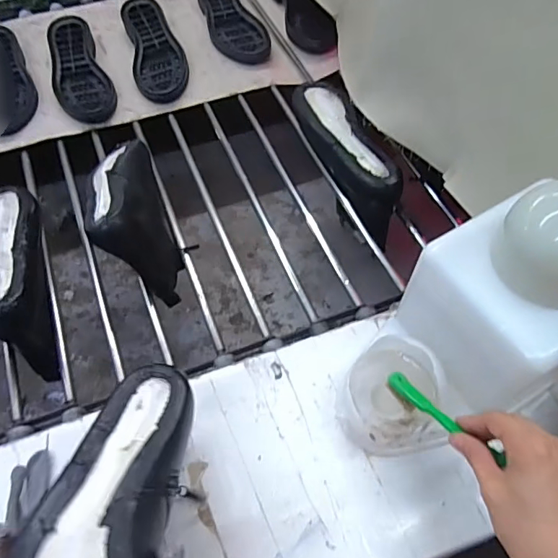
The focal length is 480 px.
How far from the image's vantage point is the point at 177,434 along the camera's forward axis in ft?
1.170

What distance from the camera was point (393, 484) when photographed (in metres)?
0.445

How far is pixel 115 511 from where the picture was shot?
0.295 metres

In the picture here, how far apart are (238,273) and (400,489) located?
31.3cm

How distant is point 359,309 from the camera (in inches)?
22.65

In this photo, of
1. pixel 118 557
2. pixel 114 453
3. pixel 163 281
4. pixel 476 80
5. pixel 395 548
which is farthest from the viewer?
pixel 163 281

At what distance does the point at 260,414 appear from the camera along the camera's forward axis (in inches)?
18.91

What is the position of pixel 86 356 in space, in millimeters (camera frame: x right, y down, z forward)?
(-298, 120, 739)

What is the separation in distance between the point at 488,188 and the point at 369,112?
0.583ft

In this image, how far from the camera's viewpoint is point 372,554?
0.413 meters

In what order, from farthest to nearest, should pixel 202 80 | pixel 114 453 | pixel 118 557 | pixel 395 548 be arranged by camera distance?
pixel 202 80 > pixel 395 548 > pixel 114 453 > pixel 118 557

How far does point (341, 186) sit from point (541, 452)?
0.439m

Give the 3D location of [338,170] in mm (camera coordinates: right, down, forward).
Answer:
(79, -144, 648)

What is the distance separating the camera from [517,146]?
481 millimetres

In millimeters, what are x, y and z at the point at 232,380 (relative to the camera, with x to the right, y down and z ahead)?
(-48, 106, 499)

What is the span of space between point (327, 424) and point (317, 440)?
18 millimetres

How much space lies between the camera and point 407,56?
549 millimetres

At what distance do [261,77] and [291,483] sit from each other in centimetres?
64.4

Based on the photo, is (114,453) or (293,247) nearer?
(114,453)

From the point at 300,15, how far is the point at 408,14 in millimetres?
396

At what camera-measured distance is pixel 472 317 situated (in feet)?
1.258

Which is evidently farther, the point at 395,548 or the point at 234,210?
the point at 234,210
